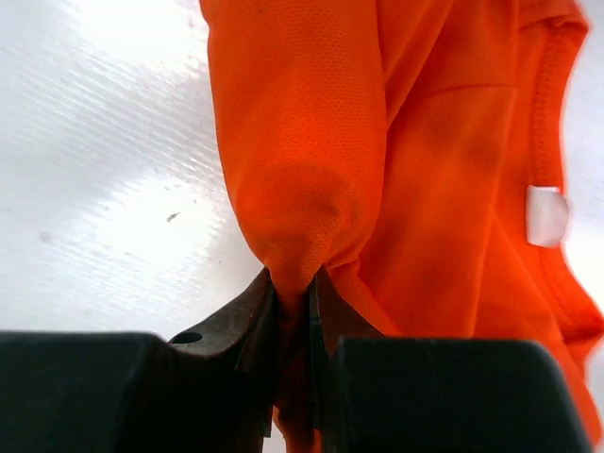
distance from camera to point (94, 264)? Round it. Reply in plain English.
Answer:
The estimated depth of point (94, 264) from the camera is 17 centimetres.
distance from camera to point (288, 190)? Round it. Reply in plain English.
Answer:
The estimated depth of point (288, 190) from the camera is 12 centimetres.
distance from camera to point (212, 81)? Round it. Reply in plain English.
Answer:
The estimated depth of point (212, 81) from the camera is 14 centimetres.
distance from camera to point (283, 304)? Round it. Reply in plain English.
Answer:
The estimated depth of point (283, 304) from the camera is 12 centimetres.
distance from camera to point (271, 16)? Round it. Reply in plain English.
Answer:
The estimated depth of point (271, 16) from the camera is 13 centimetres.
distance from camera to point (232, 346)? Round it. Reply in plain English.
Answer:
The estimated depth of point (232, 346) from the camera is 7 centimetres.
